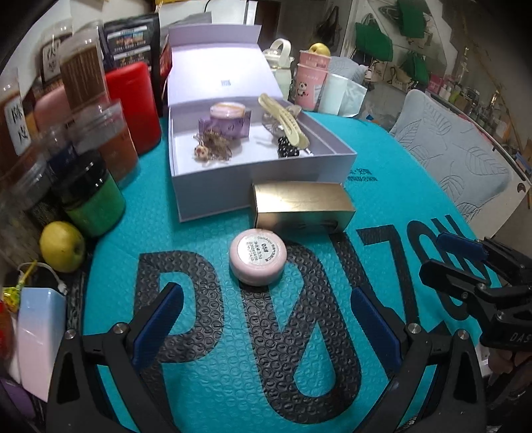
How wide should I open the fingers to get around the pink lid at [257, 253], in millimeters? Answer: 47
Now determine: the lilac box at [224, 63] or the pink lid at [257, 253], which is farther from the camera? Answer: lilac box
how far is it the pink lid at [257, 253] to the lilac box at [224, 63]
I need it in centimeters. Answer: 40.6
